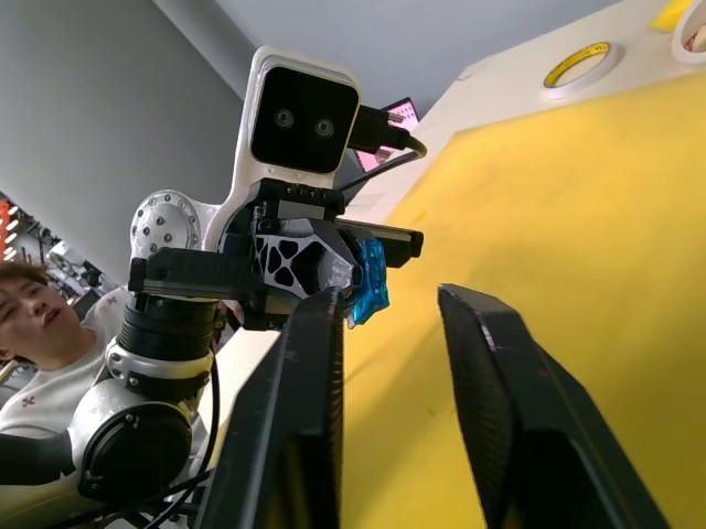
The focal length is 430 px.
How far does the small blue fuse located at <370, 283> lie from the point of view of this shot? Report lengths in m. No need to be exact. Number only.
0.11

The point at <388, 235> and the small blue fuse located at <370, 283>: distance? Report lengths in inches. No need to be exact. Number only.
4

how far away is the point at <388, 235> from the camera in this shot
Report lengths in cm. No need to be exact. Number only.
21

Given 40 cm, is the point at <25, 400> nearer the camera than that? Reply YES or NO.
NO

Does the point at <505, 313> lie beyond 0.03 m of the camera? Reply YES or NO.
YES

